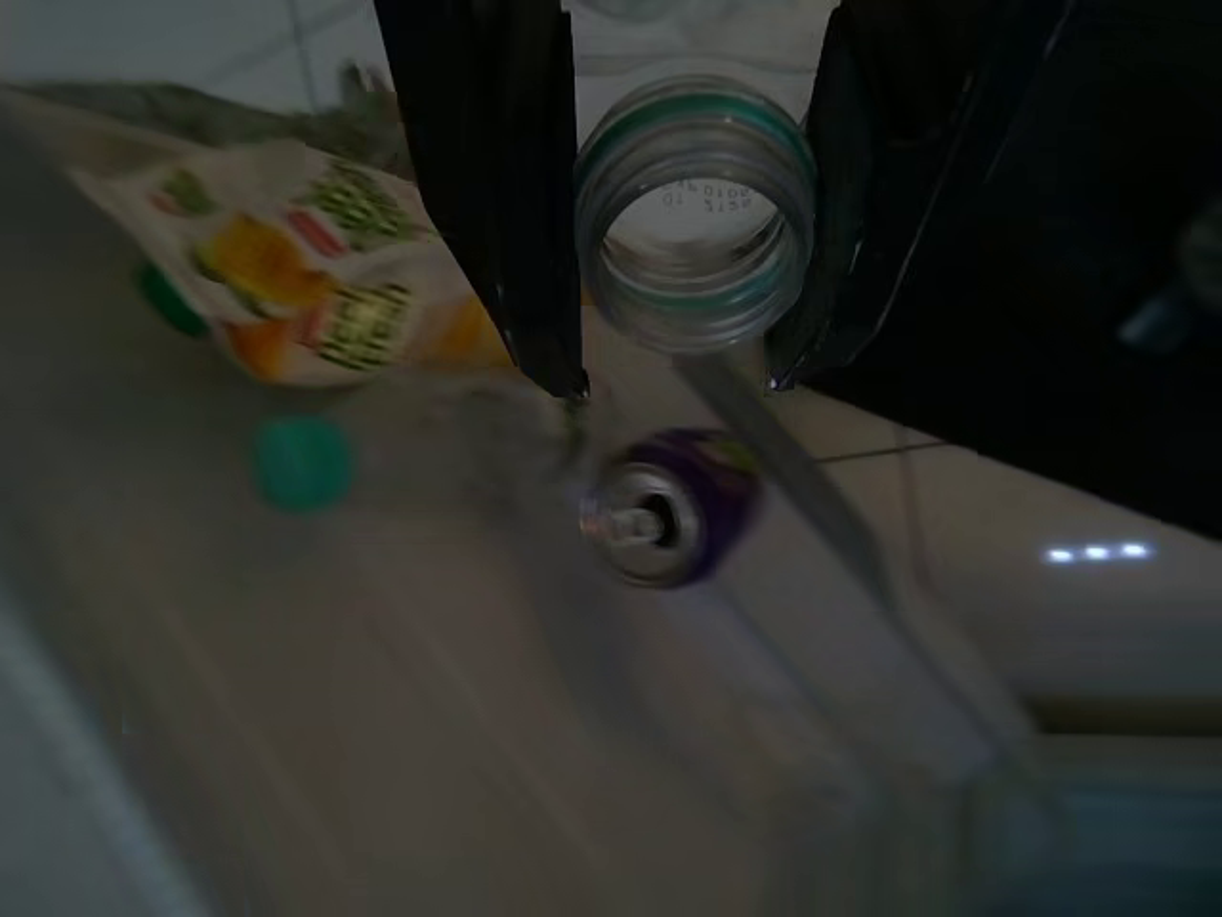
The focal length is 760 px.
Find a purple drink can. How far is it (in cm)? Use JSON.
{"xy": [669, 507], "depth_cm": 31.6}
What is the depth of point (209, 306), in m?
0.250
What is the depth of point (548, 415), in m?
0.360
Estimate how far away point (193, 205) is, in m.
0.261
